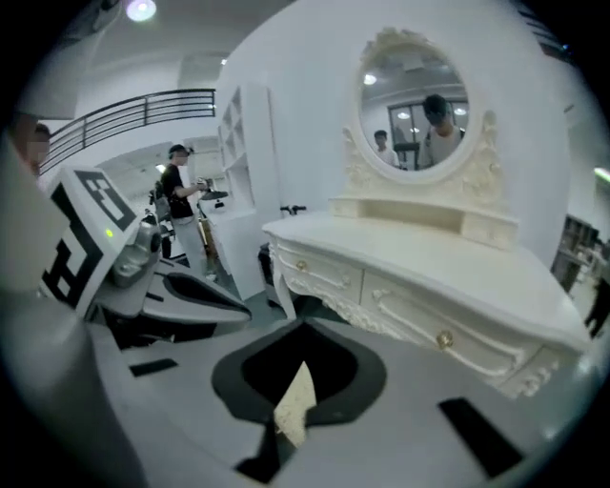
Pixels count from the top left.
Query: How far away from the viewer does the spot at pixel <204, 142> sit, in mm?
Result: 2305
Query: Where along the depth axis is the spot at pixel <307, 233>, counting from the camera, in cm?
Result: 42.7
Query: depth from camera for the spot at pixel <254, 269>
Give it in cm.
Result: 123.9
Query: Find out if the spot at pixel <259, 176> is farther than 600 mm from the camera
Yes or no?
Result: Yes
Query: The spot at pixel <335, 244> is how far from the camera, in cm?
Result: 33.1
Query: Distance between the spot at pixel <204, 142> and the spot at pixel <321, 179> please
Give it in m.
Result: 3.260
